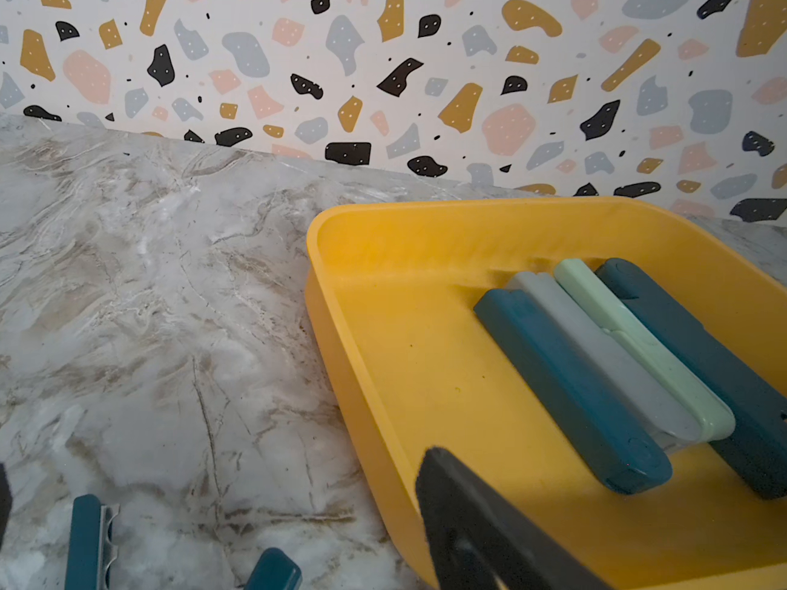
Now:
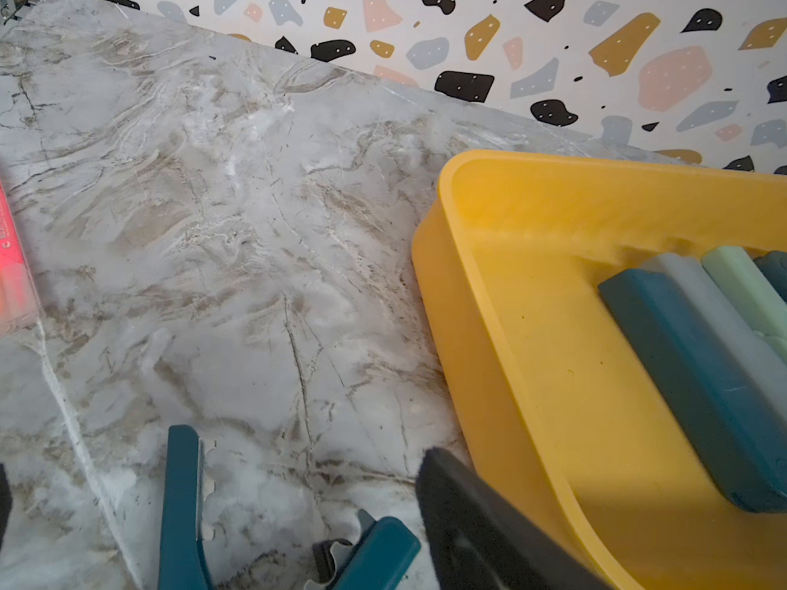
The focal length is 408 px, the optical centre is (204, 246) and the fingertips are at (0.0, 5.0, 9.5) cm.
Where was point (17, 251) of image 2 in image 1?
out of view
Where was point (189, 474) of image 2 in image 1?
[91, 543]
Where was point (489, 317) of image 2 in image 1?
[352, 352]
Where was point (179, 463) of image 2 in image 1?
[81, 533]
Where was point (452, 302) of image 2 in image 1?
[331, 342]
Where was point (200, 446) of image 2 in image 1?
[104, 514]
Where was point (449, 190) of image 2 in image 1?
[315, 244]
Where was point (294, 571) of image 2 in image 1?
out of view
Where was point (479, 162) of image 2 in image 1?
[341, 216]
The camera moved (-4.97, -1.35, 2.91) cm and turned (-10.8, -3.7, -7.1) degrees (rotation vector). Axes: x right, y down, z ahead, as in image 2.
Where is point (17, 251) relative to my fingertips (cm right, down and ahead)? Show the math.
Match in image 1: out of view, so can't triangulate
Depth by eye ≈ 26.3 cm
Right of the camera = (x - centre x) × depth / focal length = (17 - 204) × 26.3 / 408 = -12.1 cm
Down from the camera = (y - centre y) × depth / focal length = (251 - 246) × 26.3 / 408 = 0.3 cm
From the fingertips = (right, down, depth) - fingertips = (-12.1, 0.3, 26.3) - (0.0, 5.0, 9.5) = (-12.1, -4.7, 16.8) cm
Between the fingers? no
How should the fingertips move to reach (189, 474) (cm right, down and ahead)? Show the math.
Match in image 1: (91, 543)
Lens distortion: small
Without the rotation = (91, 543) rotated by (10.8, 3.7, 7.1) degrees = (102, 423)
Shift in x = 102 - 189 = -87 px
Pixels from centre = 102 - 204 = -102 px
Depth = (focal length × move right - pixels from centre × move ahead) / shift = (408 × (-4.97) - (-102) × 2.91) / (-87) = (-2027.76 - (-296.82)) / (-87) = -1730.94 / (-87) = 19.9 cm
Right of the camera ≈ -0.7 cm
Down from the camera ≈ 10.4 cm
From the fingertips = (right, down, depth) - fingertips = (-0.7, 10.4, 19.9) - (0.0, 5.0, 9.5) = (-0.7, 5.4, 10.4) cm
Between the fingers? no
